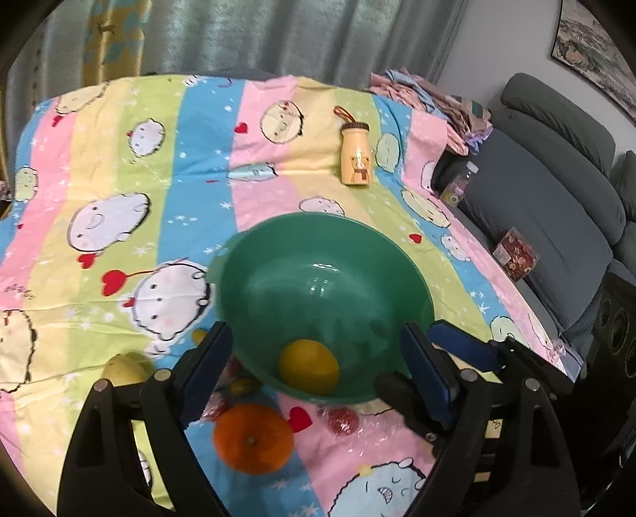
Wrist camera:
**Question:** The red wrapped fruit at (342, 420) or the small box at (514, 254): which one is nearer the camera?
(A) the small box (B) the red wrapped fruit
**Answer:** (B)

**Question:** Say which is more distant from the camera: the green bowl at (326, 274) or the yellow-green fruit at (124, 368).
(A) the yellow-green fruit (B) the green bowl
**Answer:** (B)

**Question:** What's the depth to the yellow bear-print bottle at (355, 155)?
(A) 0.475m (B) 0.102m (C) 0.220m (D) 0.047m
**Answer:** (A)

**Question:** In this picture, how far from the camera is pixel (162, 233)?
(A) 0.300m (B) 0.863m (C) 0.509m (D) 0.177m
**Answer:** (A)

**Question:** How do pixel (230, 85) and the orange at (252, 437) compare, which is closer to the camera?
(A) the orange at (252, 437) (B) pixel (230, 85)
**Answer:** (A)

**Question:** What's the depth of pixel (183, 209) in this frame?
(A) 0.344m (B) 0.163m
**Answer:** (A)

**Question:** which is nearer, pixel (161, 253) or pixel (524, 247)
(A) pixel (161, 253) (B) pixel (524, 247)
**Answer:** (A)

**Question:** which of pixel (145, 112) and pixel (206, 344) does the camera see from farther away
(A) pixel (145, 112) (B) pixel (206, 344)
**Answer:** (A)

